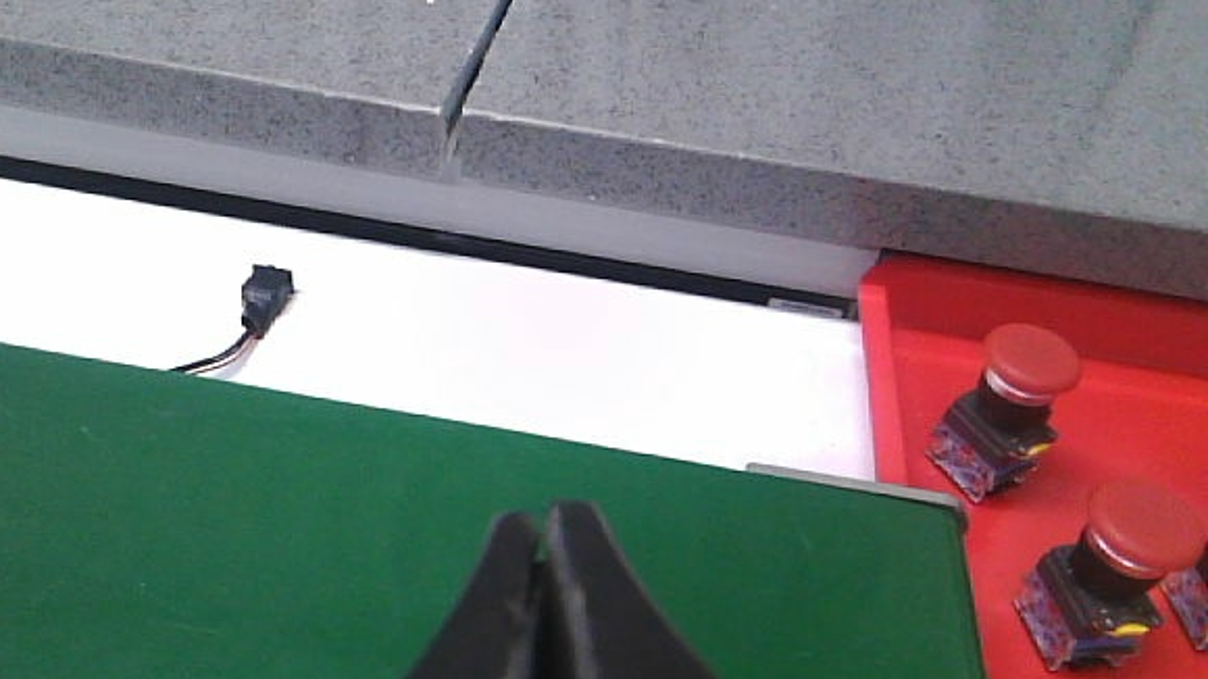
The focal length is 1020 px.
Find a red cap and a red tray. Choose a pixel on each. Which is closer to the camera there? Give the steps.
Red cap: at (1146, 532), depth ≈ 35.3 cm
Red tray: at (1136, 415), depth ≈ 50.1 cm
Compare the depths: 35.3 < 50.1
Answer: red cap
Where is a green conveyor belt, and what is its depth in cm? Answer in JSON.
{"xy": [155, 584], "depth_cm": 32.2}
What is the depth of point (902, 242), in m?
0.49
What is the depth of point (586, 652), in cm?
8.4
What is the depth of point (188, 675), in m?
0.30
